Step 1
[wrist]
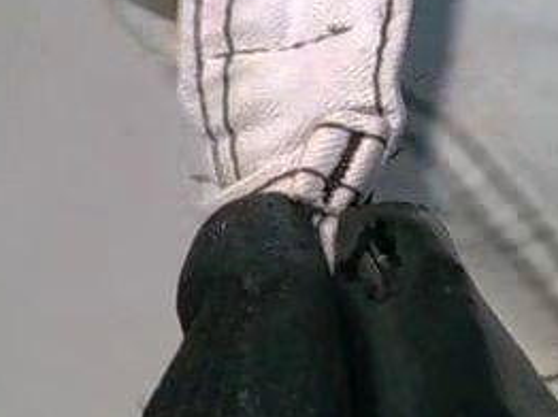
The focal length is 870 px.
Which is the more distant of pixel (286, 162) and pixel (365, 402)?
Pixel (286, 162).
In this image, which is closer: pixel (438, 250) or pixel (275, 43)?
Pixel (438, 250).
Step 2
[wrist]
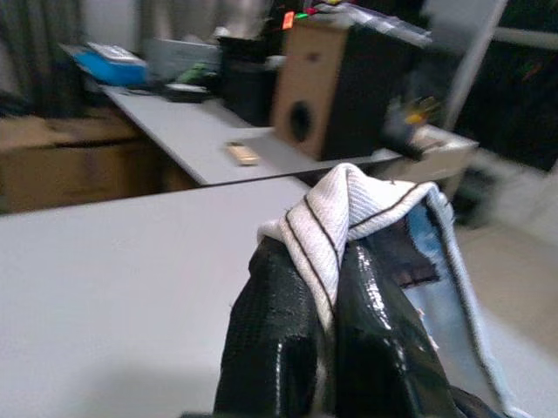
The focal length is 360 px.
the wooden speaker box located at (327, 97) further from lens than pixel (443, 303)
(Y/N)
Y.
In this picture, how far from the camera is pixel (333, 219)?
74 millimetres.
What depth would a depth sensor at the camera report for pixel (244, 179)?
808 millimetres.
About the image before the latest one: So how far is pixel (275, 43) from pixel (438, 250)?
48 millimetres.
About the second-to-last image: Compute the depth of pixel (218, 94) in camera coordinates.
115 millimetres.
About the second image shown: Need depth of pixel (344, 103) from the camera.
914 millimetres.
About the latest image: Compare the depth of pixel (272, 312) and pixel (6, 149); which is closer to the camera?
Pixel (272, 312).
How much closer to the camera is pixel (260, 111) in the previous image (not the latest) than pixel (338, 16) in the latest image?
749 millimetres.
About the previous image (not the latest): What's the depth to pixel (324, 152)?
98 millimetres.
